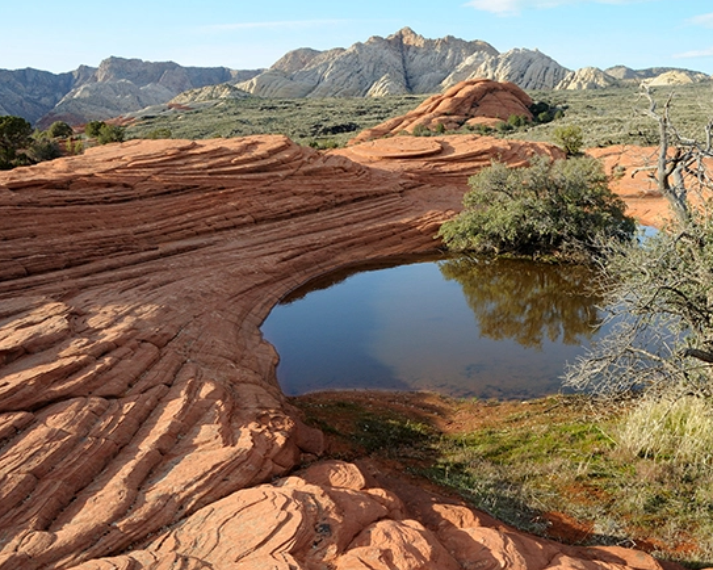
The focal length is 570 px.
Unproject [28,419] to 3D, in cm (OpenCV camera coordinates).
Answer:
(-477, 195, 816)

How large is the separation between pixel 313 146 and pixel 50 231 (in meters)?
27.4

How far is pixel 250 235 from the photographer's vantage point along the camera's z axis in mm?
24015

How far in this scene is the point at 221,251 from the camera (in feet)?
72.1

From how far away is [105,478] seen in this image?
291 inches

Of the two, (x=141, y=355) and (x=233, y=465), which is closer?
(x=233, y=465)

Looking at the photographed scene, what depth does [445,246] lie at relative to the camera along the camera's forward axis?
27644 mm

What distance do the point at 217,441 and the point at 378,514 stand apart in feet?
9.45

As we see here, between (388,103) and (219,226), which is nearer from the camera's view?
(219,226)

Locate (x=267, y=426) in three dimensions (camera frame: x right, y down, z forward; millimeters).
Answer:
(-1493, 2360, 9418)

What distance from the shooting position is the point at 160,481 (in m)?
7.39

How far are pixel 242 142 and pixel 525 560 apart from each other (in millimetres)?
25853

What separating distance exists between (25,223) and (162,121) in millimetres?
54635

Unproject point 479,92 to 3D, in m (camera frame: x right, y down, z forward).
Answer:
(12.90, -20.10, 59.41)

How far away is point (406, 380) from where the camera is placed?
606 inches

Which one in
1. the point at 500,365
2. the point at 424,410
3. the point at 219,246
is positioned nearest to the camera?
the point at 424,410

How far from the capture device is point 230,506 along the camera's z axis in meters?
6.78

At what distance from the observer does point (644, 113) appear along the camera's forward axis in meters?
10.2

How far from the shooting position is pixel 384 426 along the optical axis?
11.9m

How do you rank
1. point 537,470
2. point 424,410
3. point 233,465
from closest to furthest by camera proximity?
point 233,465, point 537,470, point 424,410

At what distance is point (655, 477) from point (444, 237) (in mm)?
18517

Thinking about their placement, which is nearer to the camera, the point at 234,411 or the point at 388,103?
the point at 234,411

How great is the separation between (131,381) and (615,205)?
2243 cm
